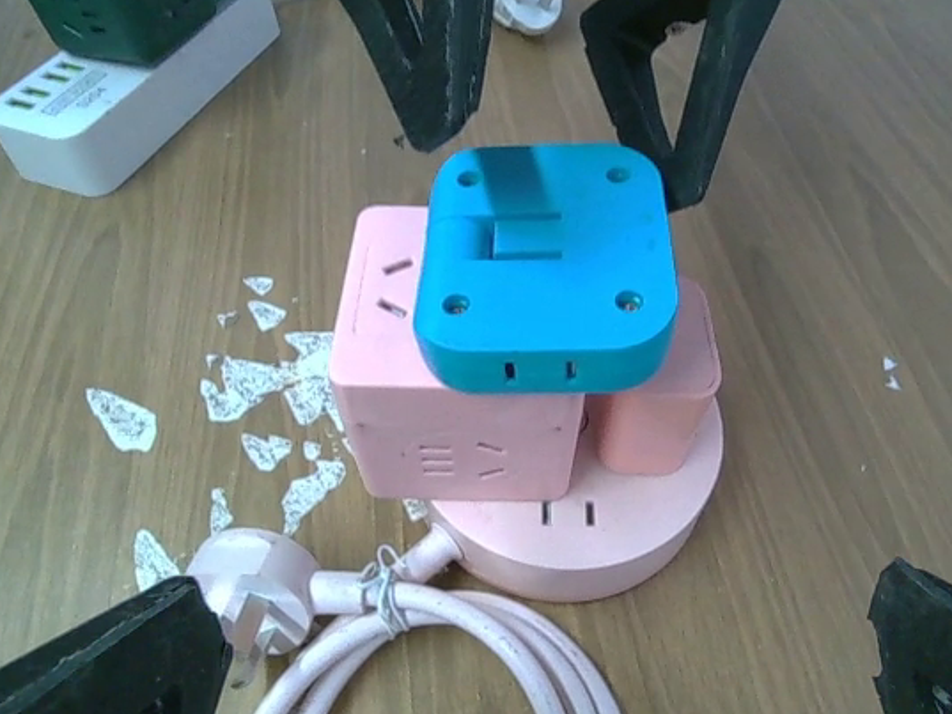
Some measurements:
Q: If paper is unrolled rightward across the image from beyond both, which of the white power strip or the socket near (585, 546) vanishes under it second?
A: the socket
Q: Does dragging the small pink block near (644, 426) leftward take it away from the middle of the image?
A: no
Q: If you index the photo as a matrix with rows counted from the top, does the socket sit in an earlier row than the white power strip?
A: no
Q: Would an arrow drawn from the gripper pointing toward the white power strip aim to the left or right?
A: left
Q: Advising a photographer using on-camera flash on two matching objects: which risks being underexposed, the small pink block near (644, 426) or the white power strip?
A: the white power strip
